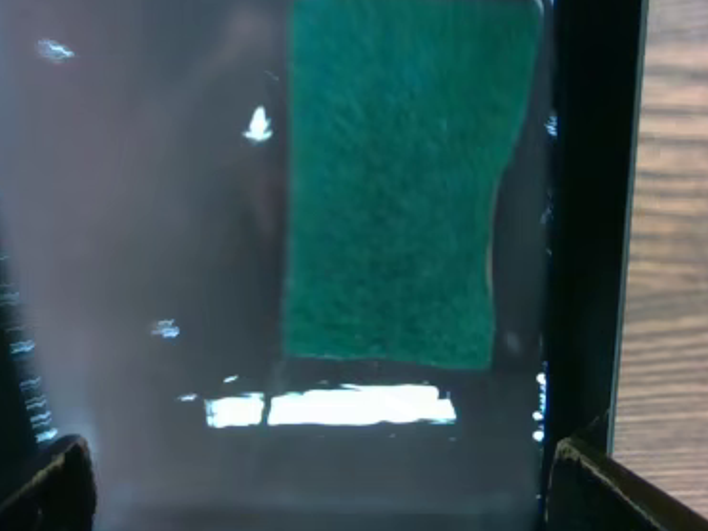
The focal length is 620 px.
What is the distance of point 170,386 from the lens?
0.683ft

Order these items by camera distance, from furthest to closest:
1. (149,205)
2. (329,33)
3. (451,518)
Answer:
(451,518) → (149,205) → (329,33)

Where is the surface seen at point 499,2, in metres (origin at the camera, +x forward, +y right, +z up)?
(0.158, 0.037, 0.067)

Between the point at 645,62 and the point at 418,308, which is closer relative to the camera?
the point at 645,62

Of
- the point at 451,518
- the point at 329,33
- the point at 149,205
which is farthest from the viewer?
the point at 451,518

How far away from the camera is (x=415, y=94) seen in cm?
16.7

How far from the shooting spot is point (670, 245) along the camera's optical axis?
0.181 metres

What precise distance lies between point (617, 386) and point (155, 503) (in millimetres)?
166

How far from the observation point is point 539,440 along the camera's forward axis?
0.675ft

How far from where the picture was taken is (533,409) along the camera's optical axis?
20.1cm

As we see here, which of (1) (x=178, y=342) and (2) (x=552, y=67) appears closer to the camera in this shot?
(2) (x=552, y=67)

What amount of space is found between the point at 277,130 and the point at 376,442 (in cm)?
10.8

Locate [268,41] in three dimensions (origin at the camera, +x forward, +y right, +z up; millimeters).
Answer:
(165, -23, 61)

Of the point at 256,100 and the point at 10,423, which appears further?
the point at 10,423

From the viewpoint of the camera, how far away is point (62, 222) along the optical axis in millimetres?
188

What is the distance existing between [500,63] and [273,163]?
6.8 centimetres

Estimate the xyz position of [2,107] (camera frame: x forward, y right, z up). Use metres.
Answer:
(0.176, -0.104, 0.047)

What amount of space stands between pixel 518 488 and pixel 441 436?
0.107ft

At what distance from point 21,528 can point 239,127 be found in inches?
4.90

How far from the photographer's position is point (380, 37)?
162 mm

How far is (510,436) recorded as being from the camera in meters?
0.206

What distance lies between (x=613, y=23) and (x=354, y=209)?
8.3 cm

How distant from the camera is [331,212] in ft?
0.596
